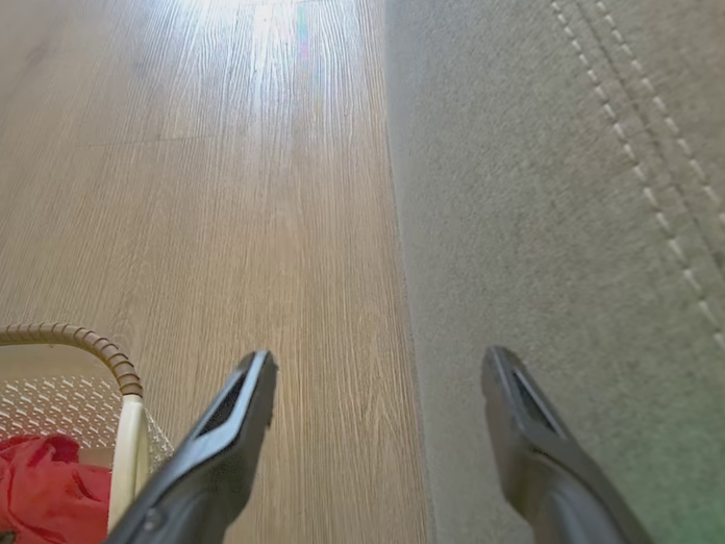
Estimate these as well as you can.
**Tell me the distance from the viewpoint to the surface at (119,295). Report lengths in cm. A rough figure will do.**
approximately 50 centimetres

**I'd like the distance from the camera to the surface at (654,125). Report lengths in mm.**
approximately 108 millimetres

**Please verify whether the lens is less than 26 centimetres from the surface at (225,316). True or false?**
false

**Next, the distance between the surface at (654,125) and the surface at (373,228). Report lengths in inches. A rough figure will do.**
approximately 17 inches

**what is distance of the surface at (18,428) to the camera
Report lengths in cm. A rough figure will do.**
approximately 34 centimetres

